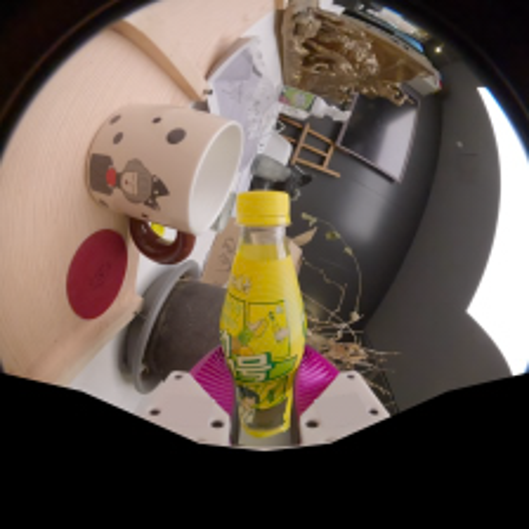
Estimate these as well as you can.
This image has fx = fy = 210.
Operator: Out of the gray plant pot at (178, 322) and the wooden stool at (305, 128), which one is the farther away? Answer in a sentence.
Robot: Between the gray plant pot at (178, 322) and the wooden stool at (305, 128), the greater distance from the camera belongs to the wooden stool.
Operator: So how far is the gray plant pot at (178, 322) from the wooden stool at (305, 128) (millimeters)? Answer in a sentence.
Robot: A straight line from the gray plant pot at (178, 322) to the wooden stool at (305, 128) would be 2318 mm long.
